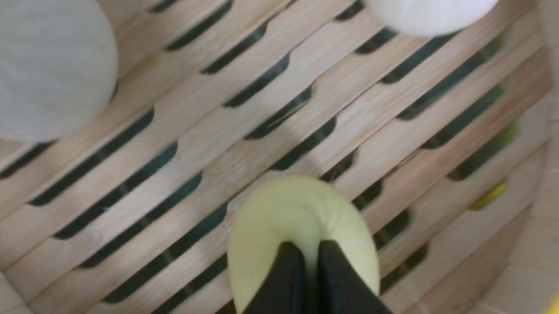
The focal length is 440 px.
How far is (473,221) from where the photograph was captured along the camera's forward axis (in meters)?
0.16

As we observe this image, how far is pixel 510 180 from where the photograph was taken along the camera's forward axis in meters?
0.16

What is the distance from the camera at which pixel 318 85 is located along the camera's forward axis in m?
0.17

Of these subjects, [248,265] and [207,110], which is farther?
[207,110]

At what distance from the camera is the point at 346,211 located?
5.30 inches

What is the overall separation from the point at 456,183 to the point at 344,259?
0.274ft

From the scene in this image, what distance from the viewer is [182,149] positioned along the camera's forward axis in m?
0.16

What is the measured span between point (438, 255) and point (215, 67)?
0.11 metres

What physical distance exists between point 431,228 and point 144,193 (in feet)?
0.35

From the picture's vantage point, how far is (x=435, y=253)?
0.534 feet

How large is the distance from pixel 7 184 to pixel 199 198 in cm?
6.6

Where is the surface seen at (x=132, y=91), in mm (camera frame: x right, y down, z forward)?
(-54, -24, 162)

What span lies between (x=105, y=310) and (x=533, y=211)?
15.3cm

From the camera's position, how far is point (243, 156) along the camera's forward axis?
163 mm

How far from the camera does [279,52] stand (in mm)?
165

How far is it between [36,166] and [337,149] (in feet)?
0.36

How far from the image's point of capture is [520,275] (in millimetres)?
142

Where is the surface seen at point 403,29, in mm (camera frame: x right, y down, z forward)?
(45, -46, 159)

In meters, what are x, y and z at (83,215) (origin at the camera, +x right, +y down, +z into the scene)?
(-0.071, 0.021, 0.160)

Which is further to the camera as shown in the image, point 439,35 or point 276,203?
point 439,35

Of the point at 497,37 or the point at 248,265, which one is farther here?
the point at 497,37
